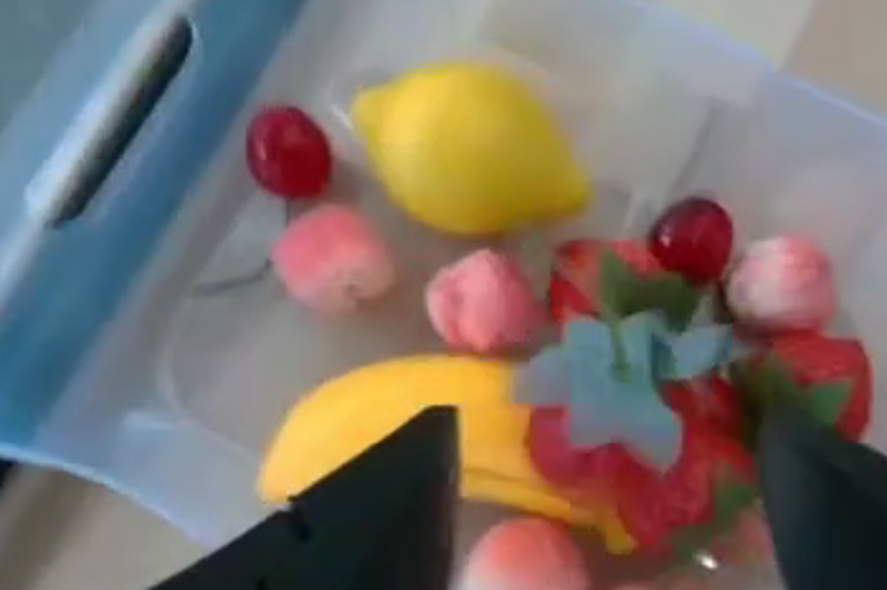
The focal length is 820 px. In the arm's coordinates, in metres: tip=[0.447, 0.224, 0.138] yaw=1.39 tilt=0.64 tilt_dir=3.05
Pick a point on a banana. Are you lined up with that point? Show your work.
Banana: at (366, 419)
Going straight down, the gripper lands at: (606, 485)
Gap right in the image ≈ -0.056 m
Gap up in the image ≈ 0.015 m
Image right, in the arm's axes = (cos(yaw), sin(yaw)) = (cos(1.39), sin(1.39)) = (0.180, 0.984)
Image up, in the arm's axes = (-sin(yaw), cos(yaw)) = (-0.984, 0.180)
Move = gap right × image right + gap up × image up = -0.056 × (0.180, 0.984) + 0.015 × (-0.984, 0.180) = (-0.025, -0.052) m
Target = tip + move = (0.447, 0.224) + (-0.025, -0.052) = (0.422, 0.172) m
Length of the move = √((-0.025)² + (-0.052)²) = 0.058 m
Lined up (within 0.02 m)? 0.058 ≥ 0.02, so no
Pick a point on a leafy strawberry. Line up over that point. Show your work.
Leafy strawberry: at (637, 416)
Going straight down, the gripper lands at: (606, 485)
Gap right in the image ≈ 0.007 m
Gap up in the image ≈ 0.013 m
Image right, in the arm's axes = (cos(yaw), sin(yaw)) = (cos(1.39), sin(1.39)) = (0.180, 0.984)
Image up, in the arm's axes = (-sin(yaw), cos(yaw)) = (-0.984, 0.180)
Move = gap right × image right + gap up × image up = 0.007 × (0.180, 0.984) + 0.013 × (-0.984, 0.180) = (-0.012, 0.009) m
Target = tip + move = (0.447, 0.224) + (-0.012, 0.009) = (0.435, 0.233) m
Length of the move = √((-0.012)² + 0.009²) = 0.015 m
Lined up to begin with (within 0.02 m)? 0.015 < 0.02, so yes
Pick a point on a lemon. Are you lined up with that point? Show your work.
Lemon: at (467, 148)
Going straight down, the gripper lands at: (606, 485)
Gap right in the image ≈ -0.032 m
Gap up in the image ≈ 0.080 m
Image right, in the arm's axes = (cos(yaw), sin(yaw)) = (cos(1.39), sin(1.39)) = (0.180, 0.984)
Image up, in the arm's axes = (-sin(yaw), cos(yaw)) = (-0.984, 0.180)
Move = gap right × image right + gap up × image up = -0.032 × (0.180, 0.984) + 0.080 × (-0.984, 0.180) = (-0.084, -0.017) m
Target = tip + move = (0.447, 0.224) + (-0.084, -0.017) = (0.363, 0.207) m
Length of the move = √((-0.084)² + (-0.017)²) = 0.086 m
Lined up (within 0.02 m)? 0.086 ≥ 0.02, so no
